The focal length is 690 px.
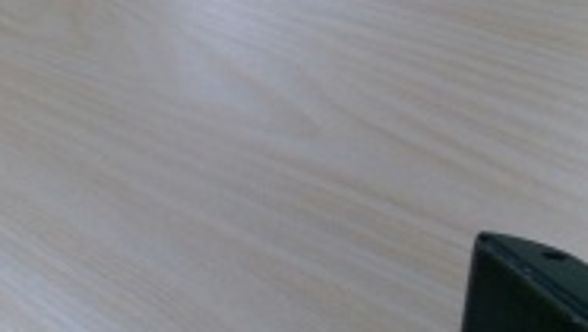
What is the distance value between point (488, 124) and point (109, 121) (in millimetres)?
121

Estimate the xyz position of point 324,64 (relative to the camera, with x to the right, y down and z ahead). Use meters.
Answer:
(0.009, -0.035, 0.252)

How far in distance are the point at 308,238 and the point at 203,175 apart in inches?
1.53

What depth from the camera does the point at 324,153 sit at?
0.723 feet

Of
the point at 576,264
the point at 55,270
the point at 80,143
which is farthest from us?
the point at 80,143

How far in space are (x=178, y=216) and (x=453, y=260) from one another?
0.08 meters

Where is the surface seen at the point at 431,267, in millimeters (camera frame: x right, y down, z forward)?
(36, 27, 192)

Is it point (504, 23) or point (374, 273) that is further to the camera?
point (504, 23)

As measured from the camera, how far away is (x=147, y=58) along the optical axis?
251 mm

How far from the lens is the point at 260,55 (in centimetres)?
25.5

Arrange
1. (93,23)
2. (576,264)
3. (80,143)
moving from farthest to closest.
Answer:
(93,23) → (80,143) → (576,264)

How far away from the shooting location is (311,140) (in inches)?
8.84

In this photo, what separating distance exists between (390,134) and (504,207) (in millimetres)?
41

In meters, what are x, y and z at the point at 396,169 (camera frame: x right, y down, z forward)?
(0.030, 0.001, 0.217)

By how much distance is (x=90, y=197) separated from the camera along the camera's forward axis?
0.20m

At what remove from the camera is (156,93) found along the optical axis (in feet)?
0.78

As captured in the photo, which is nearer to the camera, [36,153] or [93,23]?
[36,153]

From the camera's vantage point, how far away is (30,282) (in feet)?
0.58

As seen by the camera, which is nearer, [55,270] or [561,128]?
[55,270]

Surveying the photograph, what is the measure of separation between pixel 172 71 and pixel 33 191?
0.230ft

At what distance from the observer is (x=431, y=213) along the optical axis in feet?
0.67

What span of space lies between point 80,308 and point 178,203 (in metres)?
0.04

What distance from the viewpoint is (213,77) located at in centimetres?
24.5
